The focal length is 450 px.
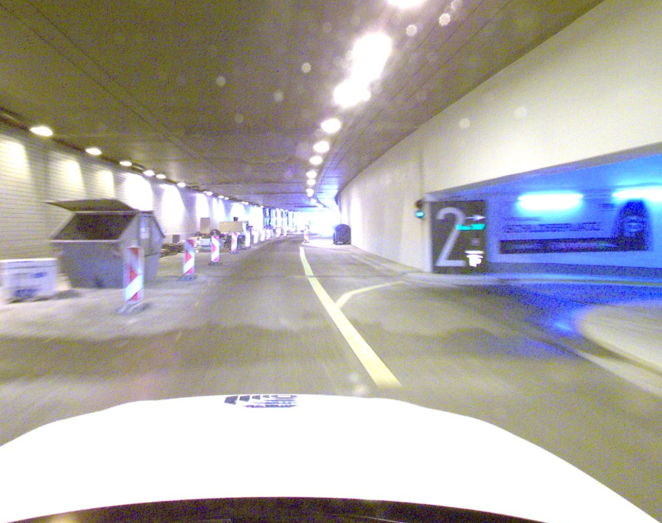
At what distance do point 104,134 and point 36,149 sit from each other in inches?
81.8

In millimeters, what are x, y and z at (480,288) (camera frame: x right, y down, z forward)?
(3425, 597, 11562)

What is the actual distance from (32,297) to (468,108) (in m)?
10.4

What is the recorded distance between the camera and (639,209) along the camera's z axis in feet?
46.3

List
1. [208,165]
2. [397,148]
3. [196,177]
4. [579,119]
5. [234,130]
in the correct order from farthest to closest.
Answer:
[196,177]
[208,165]
[397,148]
[234,130]
[579,119]

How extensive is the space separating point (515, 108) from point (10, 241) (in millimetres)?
12485

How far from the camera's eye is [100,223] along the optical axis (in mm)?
12504

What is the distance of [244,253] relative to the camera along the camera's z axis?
82.3 ft

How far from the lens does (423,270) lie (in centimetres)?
1435

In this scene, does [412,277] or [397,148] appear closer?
[412,277]

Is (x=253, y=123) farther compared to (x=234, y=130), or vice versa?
(x=234, y=130)

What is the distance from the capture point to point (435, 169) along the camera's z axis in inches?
502

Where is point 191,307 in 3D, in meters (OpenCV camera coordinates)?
(-2.71, 0.87, 8.34)

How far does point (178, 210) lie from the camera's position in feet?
94.8

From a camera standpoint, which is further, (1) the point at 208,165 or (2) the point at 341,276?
(1) the point at 208,165

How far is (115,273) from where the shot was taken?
34.2ft

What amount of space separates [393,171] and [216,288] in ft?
30.8

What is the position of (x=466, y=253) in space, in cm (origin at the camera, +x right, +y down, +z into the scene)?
(367, -25, 1355)

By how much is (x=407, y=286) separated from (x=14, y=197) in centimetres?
1083

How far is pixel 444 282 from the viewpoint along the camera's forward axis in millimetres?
12612

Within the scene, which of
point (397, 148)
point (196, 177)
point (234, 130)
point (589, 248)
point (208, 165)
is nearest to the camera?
point (234, 130)

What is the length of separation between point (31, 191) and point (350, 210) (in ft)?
74.4

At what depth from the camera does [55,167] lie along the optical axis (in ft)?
43.8
